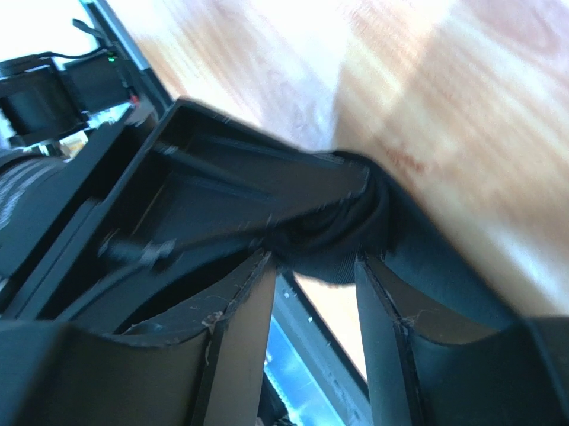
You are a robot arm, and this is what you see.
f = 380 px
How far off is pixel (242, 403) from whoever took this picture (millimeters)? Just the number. 91
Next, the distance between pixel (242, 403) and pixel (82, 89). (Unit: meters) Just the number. 0.460
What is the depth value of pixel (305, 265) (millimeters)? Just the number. 150
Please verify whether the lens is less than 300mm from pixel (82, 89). No
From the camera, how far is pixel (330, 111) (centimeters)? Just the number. 16.2
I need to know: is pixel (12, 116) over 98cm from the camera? No
